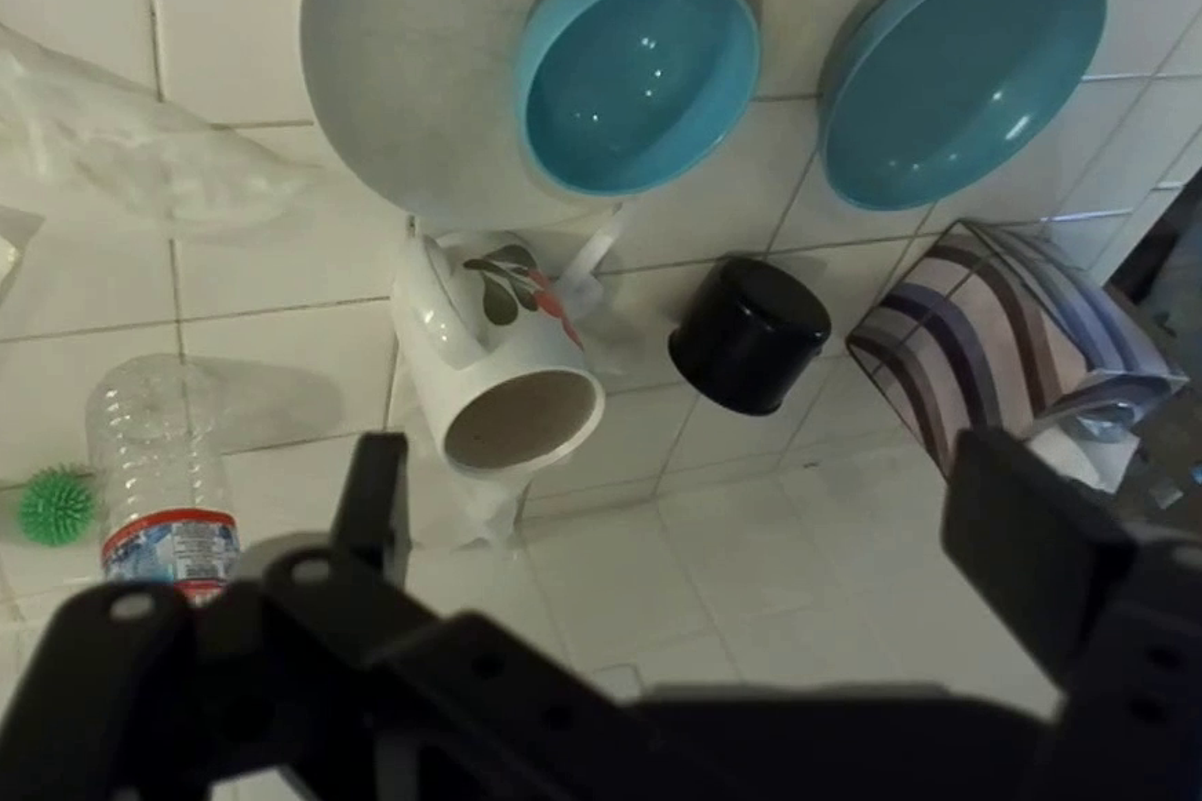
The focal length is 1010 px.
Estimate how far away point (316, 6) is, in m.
0.383
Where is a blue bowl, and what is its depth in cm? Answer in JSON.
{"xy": [965, 76], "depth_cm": 50.9}
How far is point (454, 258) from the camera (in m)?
0.483
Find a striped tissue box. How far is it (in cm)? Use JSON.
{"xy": [979, 348], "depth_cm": 61.1}
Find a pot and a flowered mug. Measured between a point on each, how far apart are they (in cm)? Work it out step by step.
Pot: at (751, 335), depth ≈ 54.5 cm
Flowered mug: at (503, 374), depth ≈ 43.6 cm
Difference in the image plane ≈ 13.6 cm
Depth difference = 54.5 - 43.6 = 10.9 cm
Total distance = sqrt(difference in the image plane^2 + depth difference^2) = sqrt(13.6^2 + 10.9^2) = 17.4 cm
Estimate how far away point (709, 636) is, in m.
0.708
